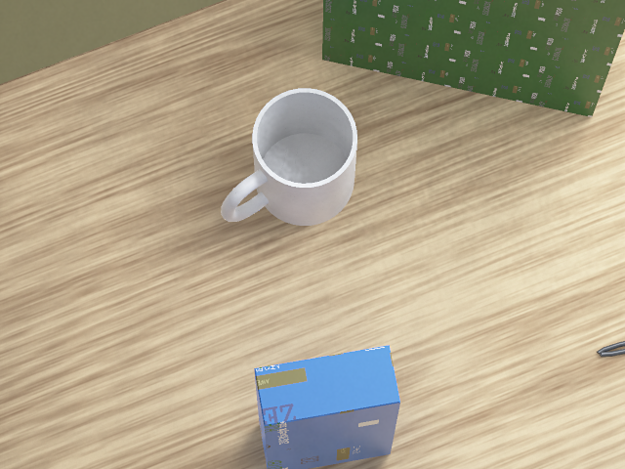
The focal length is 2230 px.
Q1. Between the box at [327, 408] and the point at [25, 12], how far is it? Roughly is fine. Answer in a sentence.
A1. Between the point at [25, 12] and the box at [327, 408], the distance is 1.1 metres.

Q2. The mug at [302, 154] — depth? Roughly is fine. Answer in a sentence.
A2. In this image, the depth of the mug at [302, 154] is roughly 1.6 metres.

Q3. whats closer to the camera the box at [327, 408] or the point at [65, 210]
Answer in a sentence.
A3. Checking the box at [327, 408] against the point at [65, 210], the one with less depth is the box at [327, 408].

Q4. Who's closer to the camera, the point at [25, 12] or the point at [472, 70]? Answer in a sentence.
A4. When the point at [25, 12] and the point at [472, 70] are compared by distance to the camera, the closer is the point at [472, 70].

